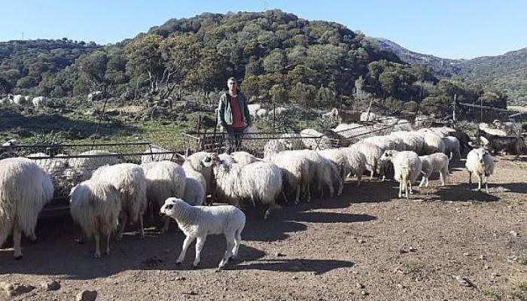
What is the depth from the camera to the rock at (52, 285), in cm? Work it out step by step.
Opposite edges: (41, 286), (60, 284)
Physical size across the line of sight ≈ 24.7 cm
Apparent size = √((60 − 41)² + (286 − 284)²) = 19 px
Focal length ≈ 420 px
Distance = focal length × physical size ÷ apparent size = 420 × 24.7 ÷ 19 = 546.0 cm
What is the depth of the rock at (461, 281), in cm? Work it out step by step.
Opposite edges: (452, 276), (472, 285)
Physical size across the line of sight ≈ 30.9 cm
Apparent size = √((472 − 452)² + (285 − 276)²) = 22 px
Distance = focal length × physical size ÷ apparent size = 420 × 30.9 ÷ 22 = 589.9 cm
